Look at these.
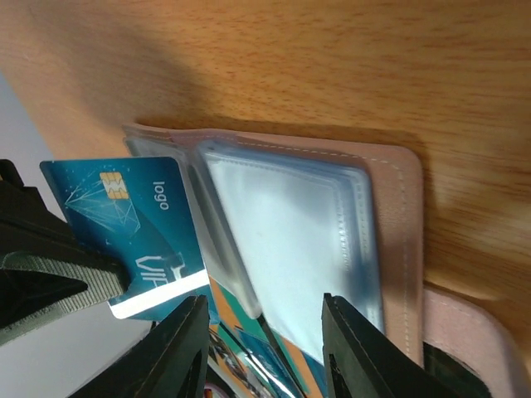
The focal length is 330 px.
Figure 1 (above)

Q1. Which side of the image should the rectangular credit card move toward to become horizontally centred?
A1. Right

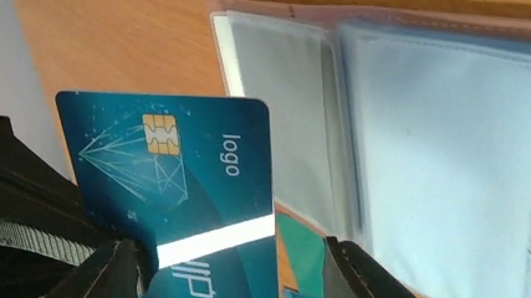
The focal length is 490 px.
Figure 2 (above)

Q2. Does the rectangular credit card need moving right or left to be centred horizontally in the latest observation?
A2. Right

